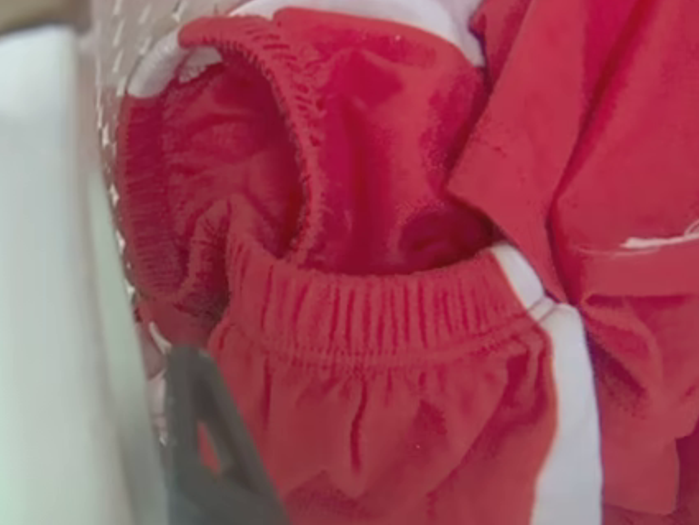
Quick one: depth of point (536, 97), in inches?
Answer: About 8.8 in.
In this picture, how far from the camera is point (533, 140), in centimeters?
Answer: About 22.1 cm.
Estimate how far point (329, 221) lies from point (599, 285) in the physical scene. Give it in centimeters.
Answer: About 7.2 cm.
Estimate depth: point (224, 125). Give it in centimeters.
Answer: About 20.1 cm.
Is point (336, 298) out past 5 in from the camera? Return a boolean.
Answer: True
